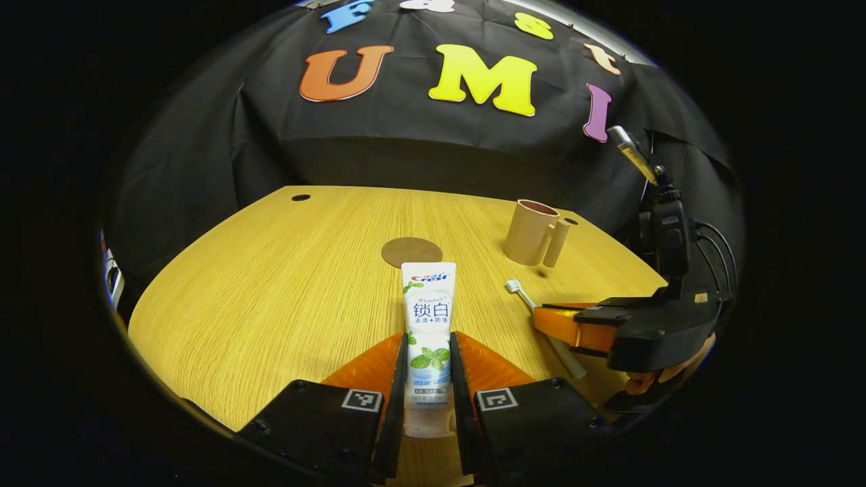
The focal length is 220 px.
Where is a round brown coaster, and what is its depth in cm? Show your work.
Pixel: (407, 249)
Edges: (381, 255), (437, 246)
Size in the image = √((437 - 381)² + (255 - 246)²) = 57 px
Real size ≈ 8.9 cm
Distance = focal length · real size / size in the image = 220 · 8.9 / 57 = 34.4 cm
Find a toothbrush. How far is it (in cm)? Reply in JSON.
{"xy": [512, 285], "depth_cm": 25.8}
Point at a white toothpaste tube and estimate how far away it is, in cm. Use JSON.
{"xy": [428, 276], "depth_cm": 14.3}
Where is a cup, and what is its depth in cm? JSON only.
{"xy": [536, 230], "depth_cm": 28.3}
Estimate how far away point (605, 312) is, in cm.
11.7
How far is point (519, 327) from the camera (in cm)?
20.3
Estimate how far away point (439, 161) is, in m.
0.583
